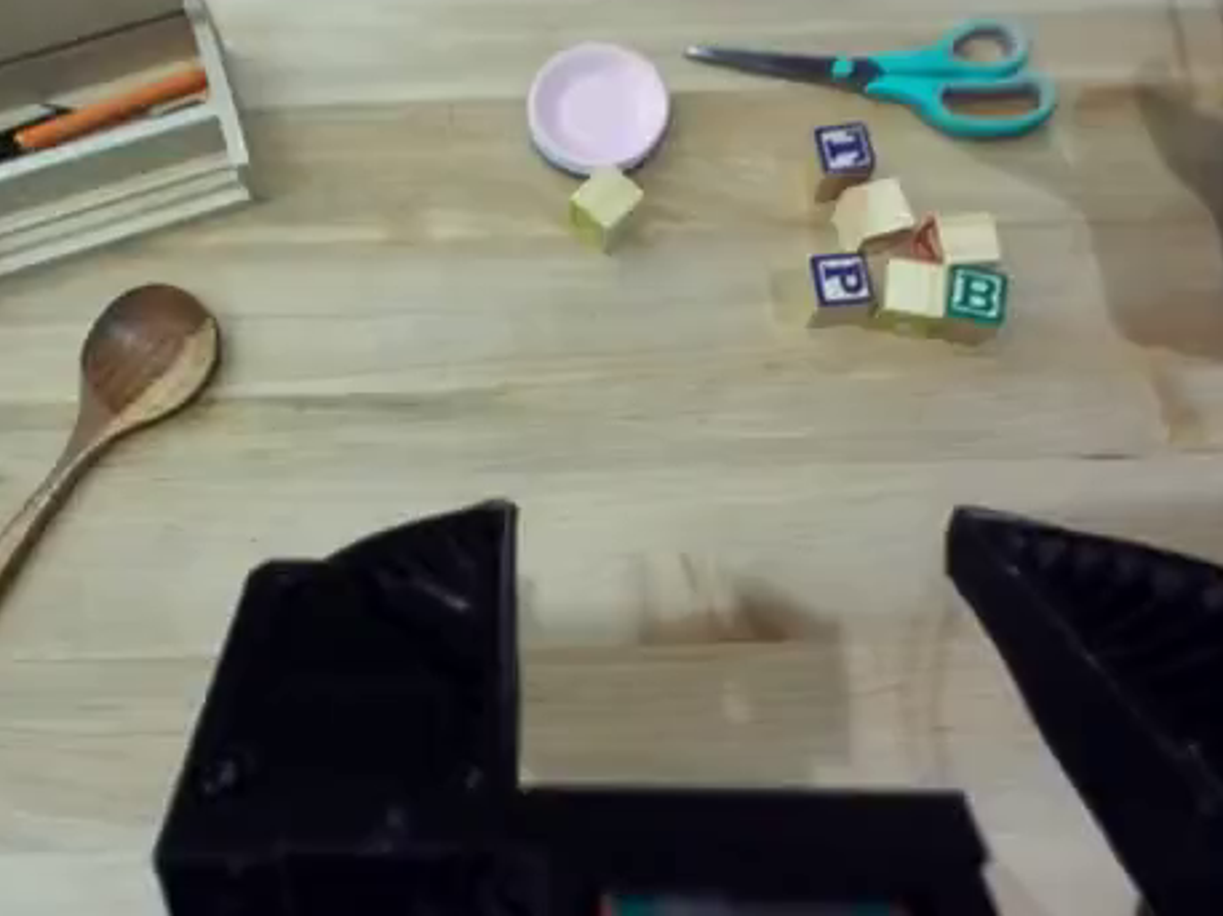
the pink plate @ (599, 97) aperture needed: 7.9 centimeters
the pink plate @ (599, 97) camera depth: 56.4 centimeters
